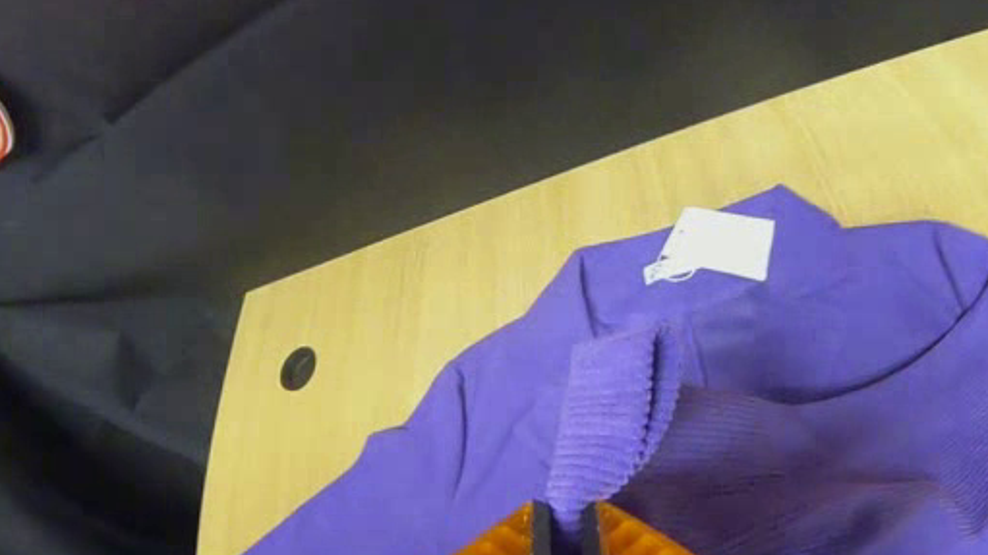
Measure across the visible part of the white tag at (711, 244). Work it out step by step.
True size ≈ 8.1 cm
Edges: (664, 246), (773, 242)
Size in pixels = √((773 - 664)² + (246 - 242)²) = 109 px
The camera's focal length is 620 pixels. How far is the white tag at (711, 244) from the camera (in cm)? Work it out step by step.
Distance = focal length · true size / size in pixels = 620 · 8.1 / 109 = 46.1 cm
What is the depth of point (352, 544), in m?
0.425
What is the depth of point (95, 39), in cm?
30.8
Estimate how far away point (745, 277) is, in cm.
41.9
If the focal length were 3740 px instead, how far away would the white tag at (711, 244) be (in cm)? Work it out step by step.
Distance = focal length · true size / size in pixels = 3740 · 8.1 / 109 = 277.9 cm
